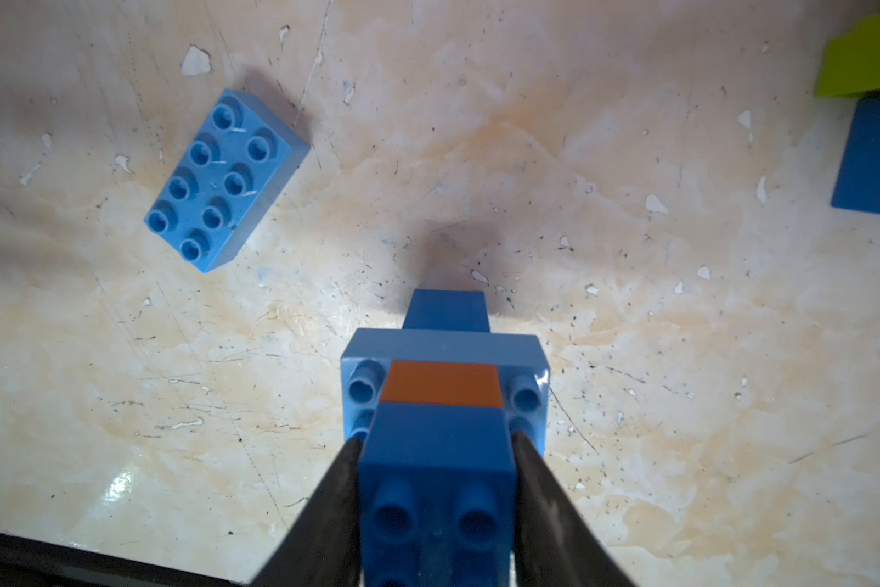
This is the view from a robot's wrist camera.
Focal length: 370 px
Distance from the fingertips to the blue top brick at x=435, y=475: 2.2 centimetres.
